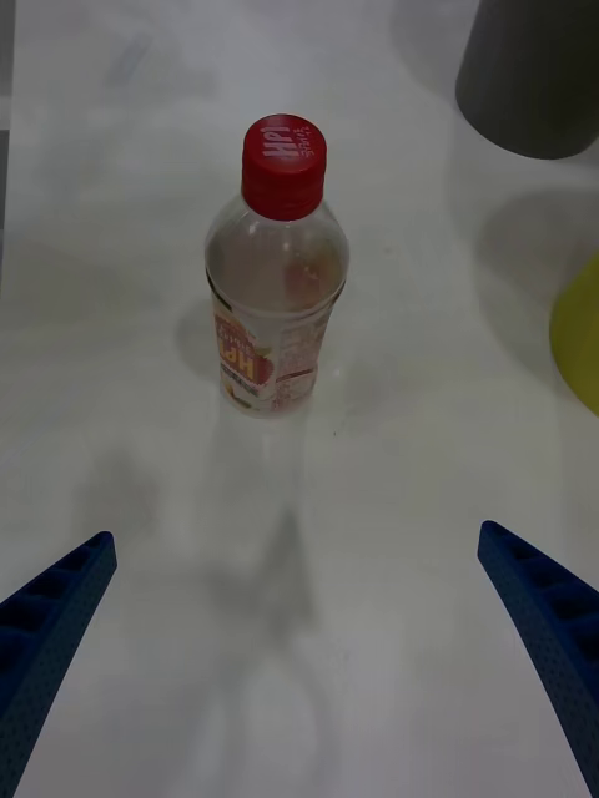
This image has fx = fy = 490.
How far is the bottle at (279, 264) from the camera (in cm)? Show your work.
Physical span: about 6.5 cm
Opposite edges: (206, 274), (348, 255)
Apparent span = sqrt((348 - 206)^2 + (274 - 255)^2) = 143 px
Distance from the camera = focal length * physical span / apparent span = 490 * 6.5 / 143 = 22.3 cm
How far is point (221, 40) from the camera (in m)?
0.49
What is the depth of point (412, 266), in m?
0.41
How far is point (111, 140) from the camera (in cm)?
42.8
